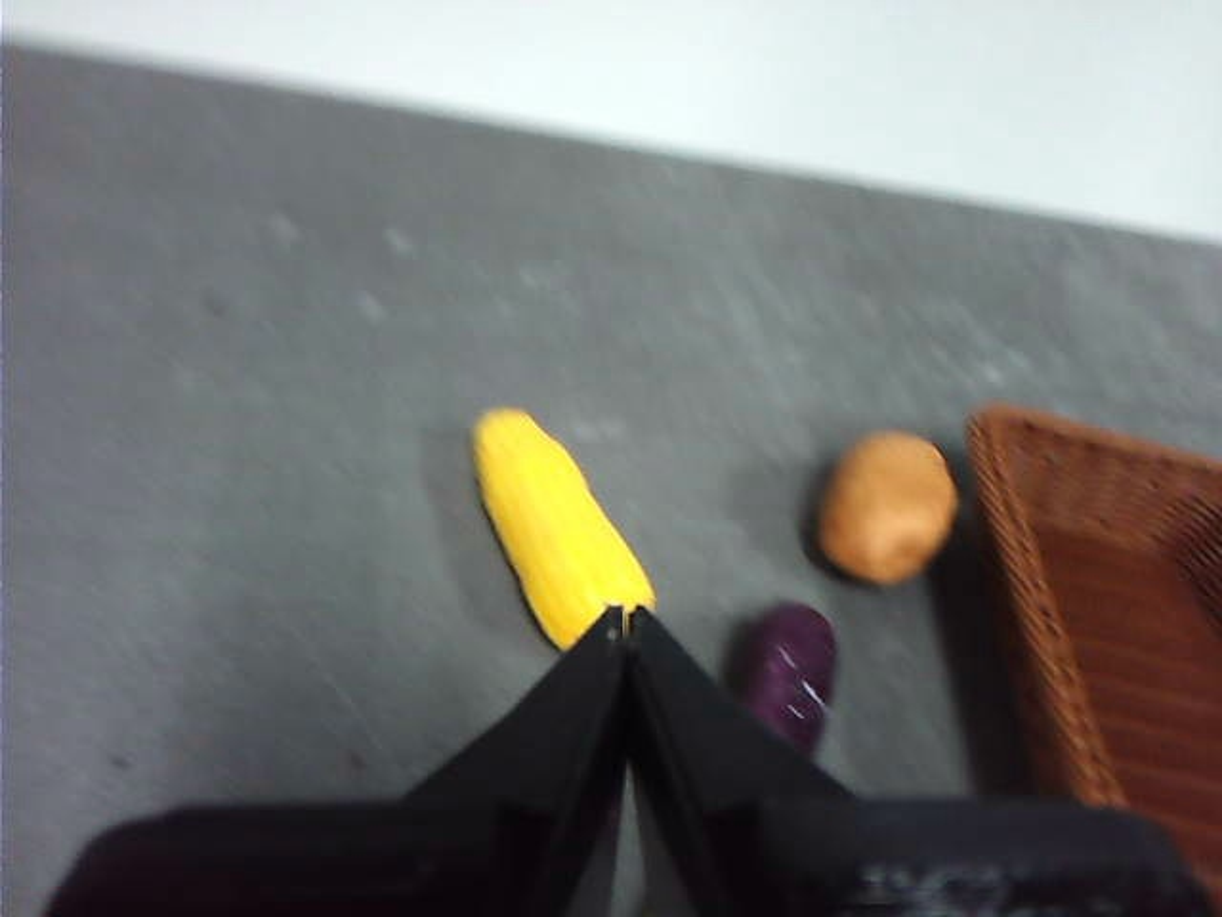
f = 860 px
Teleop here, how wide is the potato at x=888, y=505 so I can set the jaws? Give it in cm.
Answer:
5.9 cm
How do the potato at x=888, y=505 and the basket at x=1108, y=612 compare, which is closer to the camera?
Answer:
the potato
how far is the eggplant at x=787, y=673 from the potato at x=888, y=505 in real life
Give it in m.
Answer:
0.107 m
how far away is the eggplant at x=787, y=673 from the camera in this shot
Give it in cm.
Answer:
33.0 cm
